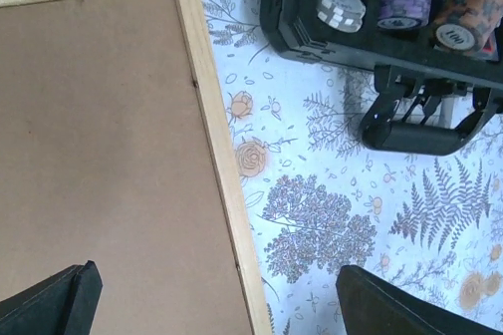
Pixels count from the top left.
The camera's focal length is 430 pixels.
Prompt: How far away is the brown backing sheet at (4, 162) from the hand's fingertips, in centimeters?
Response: That's about 16.1 cm.

